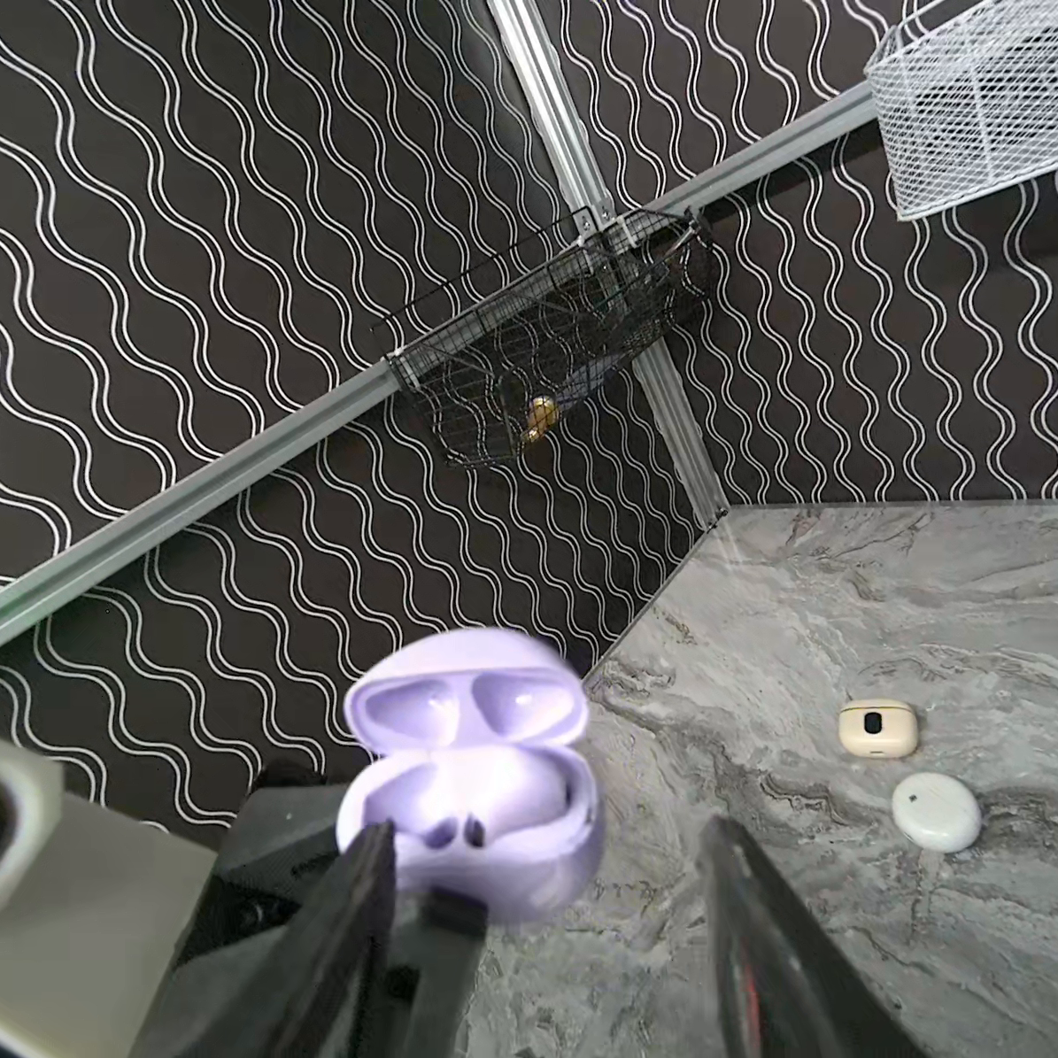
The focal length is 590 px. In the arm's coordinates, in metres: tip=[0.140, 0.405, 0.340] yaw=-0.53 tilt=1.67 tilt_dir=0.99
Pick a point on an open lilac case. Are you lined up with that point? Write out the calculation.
Open lilac case: pixel (470, 827)
Spot straight below the gripper: (557, 878)
Offset right in the picture ≈ -0.012 m
Offset up in the picture ≈ 0.009 m
Picture right, in the arm's axes = (cos(yaw), sin(yaw)) = (cos(-0.53), sin(-0.53)) = (0.863, -0.506)
Picture up, in the arm's axes = (-sin(yaw), cos(yaw)) = (0.506, 0.863)
Move = offset right * picture right + offset up * picture up = -0.012 * (0.863, -0.506) + 0.009 * (0.506, 0.863) = (-0.006, 0.014) m
Target = tip + move = (0.140, 0.405) + (-0.006, 0.014) = (0.134, 0.419) m
Distance to move = sqrt((-0.006)^2 + 0.014^2) = 0.015 m
Lined up (within 0.02 m)? 0.015 < 0.02, so yes
